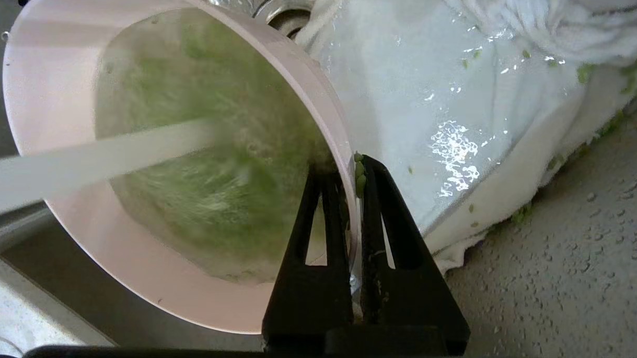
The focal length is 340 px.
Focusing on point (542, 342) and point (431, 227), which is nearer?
point (542, 342)

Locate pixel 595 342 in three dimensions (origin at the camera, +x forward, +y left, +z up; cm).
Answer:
(18.8, -15.5, -9.1)

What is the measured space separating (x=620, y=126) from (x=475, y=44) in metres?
0.133

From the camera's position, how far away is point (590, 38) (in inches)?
9.70

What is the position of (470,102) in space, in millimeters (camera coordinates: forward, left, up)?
(292, -131, 66)

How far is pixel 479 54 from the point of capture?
0.903 ft

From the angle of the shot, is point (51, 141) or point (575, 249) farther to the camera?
point (575, 249)

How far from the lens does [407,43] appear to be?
285 mm

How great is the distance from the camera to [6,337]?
0.327 meters

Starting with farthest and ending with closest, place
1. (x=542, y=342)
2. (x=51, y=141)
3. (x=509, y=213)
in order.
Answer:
1. (x=509, y=213)
2. (x=542, y=342)
3. (x=51, y=141)

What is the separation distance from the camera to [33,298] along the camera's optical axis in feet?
0.996

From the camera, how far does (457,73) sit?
284mm

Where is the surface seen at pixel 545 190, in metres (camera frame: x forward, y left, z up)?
(0.309, -0.208, -0.011)

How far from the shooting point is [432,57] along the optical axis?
284mm

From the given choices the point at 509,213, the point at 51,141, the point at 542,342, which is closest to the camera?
the point at 51,141

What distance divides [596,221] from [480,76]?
13.7 centimetres

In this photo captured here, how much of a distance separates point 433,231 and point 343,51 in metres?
0.198

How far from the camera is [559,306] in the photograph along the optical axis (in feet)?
0.730

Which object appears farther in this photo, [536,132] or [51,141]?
[536,132]

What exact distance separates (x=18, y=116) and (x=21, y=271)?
0.247 m

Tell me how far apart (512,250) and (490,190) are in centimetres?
5.7

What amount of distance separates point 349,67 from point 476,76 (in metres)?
0.107

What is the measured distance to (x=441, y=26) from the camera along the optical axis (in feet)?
0.896
